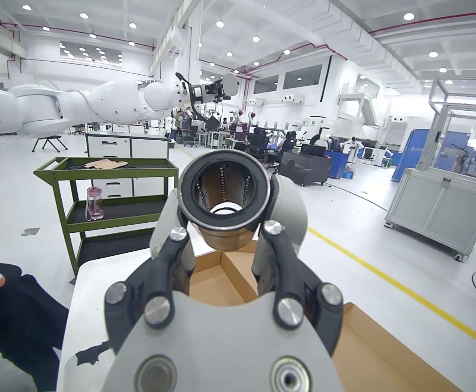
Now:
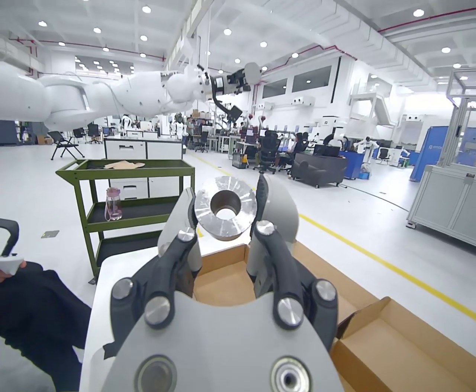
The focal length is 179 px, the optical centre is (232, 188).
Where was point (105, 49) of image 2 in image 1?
[91, 35]
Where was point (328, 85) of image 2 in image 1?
[318, 84]
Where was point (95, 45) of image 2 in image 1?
[81, 31]
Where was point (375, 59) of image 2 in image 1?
[364, 61]
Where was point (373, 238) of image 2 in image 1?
[353, 237]
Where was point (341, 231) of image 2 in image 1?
[323, 230]
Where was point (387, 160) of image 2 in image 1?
[371, 160]
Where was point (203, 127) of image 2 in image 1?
[193, 122]
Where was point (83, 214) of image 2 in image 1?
[63, 215]
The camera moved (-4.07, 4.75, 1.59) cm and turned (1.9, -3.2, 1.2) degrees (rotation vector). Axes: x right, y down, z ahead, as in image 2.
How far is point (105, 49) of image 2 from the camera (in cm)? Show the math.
In image 1: (91, 35)
Lens distortion: too large to triangulate
Depth: about 558.9 cm
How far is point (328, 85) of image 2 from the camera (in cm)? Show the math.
In image 1: (318, 84)
Lens distortion: too large to triangulate
Depth: about 523.8 cm
